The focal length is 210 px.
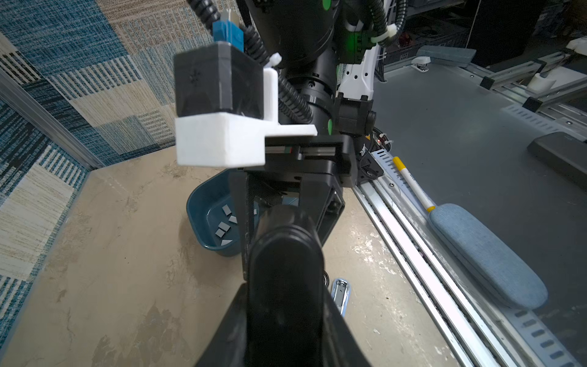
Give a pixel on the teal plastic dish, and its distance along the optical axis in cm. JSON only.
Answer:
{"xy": [198, 235], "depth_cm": 37.5}

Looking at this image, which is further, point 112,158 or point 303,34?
point 112,158

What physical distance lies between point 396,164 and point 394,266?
0.219 m

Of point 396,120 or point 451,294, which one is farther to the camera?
point 396,120

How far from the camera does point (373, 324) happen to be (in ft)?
1.019

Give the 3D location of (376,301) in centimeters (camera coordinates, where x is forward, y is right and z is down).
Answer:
(32.8, 15.1, 18.6)

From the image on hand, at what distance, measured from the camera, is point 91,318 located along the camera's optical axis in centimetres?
37.7

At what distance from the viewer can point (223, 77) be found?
7.4cm

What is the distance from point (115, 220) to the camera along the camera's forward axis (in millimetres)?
516

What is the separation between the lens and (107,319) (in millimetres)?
371

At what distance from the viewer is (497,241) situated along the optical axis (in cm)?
31.7

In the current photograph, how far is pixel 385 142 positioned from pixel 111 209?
737 mm

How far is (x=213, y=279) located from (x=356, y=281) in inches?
10.22

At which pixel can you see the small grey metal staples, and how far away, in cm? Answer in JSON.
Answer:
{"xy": [224, 227], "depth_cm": 44.4}

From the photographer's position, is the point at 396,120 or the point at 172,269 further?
the point at 396,120

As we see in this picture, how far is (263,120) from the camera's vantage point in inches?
3.75

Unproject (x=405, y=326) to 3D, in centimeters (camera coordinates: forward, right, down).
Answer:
(30.4, 18.4, 20.7)

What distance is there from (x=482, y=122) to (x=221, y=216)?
0.689 metres

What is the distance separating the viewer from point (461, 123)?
0.534m
